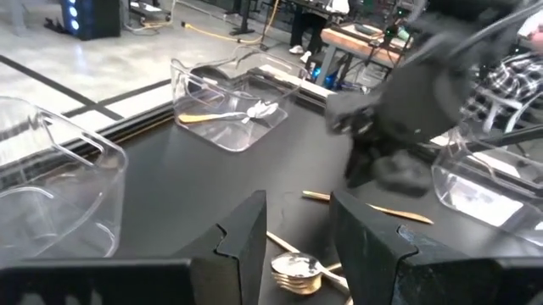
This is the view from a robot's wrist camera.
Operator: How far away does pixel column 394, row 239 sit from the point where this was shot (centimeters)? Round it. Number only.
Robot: 7
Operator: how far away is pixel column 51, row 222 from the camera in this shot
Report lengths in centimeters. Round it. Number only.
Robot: 28
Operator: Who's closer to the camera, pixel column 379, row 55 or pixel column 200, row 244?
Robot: pixel column 200, row 244
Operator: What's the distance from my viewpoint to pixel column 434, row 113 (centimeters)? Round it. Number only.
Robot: 23
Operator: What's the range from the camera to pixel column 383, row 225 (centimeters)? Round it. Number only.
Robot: 7
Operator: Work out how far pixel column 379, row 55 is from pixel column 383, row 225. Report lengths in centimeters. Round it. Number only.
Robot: 197
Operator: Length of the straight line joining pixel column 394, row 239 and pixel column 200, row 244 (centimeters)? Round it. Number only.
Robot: 5
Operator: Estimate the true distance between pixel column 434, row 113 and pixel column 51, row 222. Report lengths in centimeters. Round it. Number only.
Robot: 38
